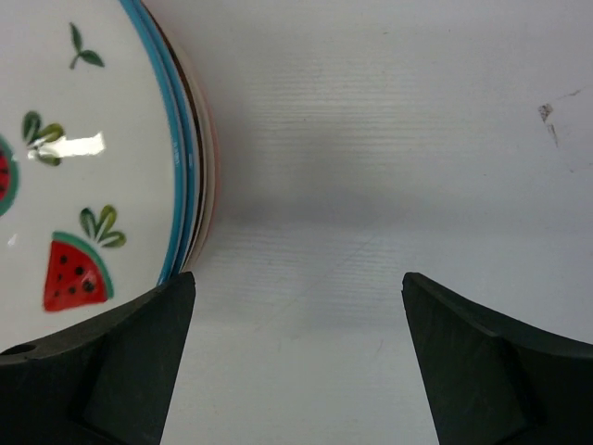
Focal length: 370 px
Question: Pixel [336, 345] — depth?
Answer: 24.7 centimetres

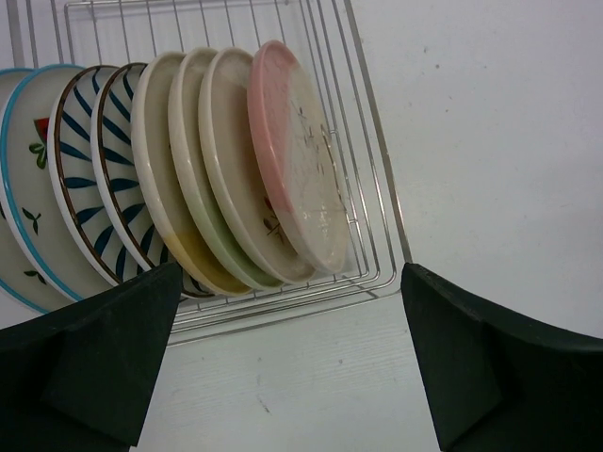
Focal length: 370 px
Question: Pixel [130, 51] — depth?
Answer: 42.8 centimetres

